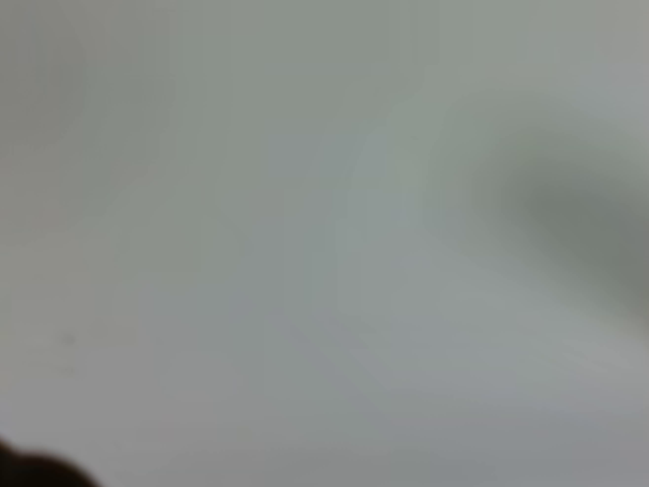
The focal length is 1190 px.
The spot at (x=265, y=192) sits 38.6 cm from the camera.
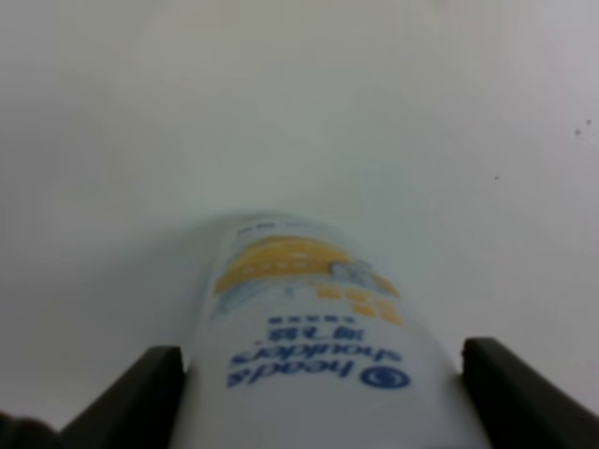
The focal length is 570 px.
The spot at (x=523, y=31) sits 22.8 cm from the camera.
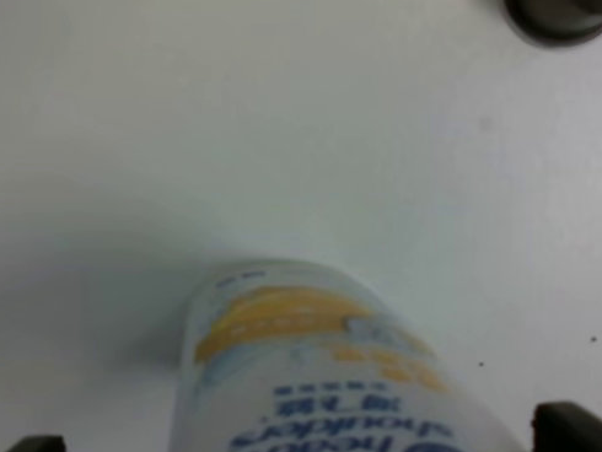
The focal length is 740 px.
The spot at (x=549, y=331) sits 23.8 cm from the camera.
